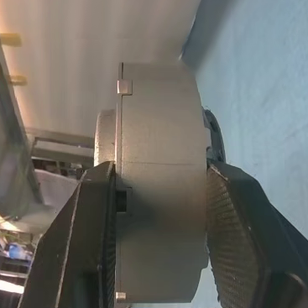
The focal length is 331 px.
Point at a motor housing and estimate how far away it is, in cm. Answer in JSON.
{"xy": [161, 217], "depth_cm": 8.9}
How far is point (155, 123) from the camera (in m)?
0.10
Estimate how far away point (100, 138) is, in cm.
10.2
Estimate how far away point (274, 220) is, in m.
0.07
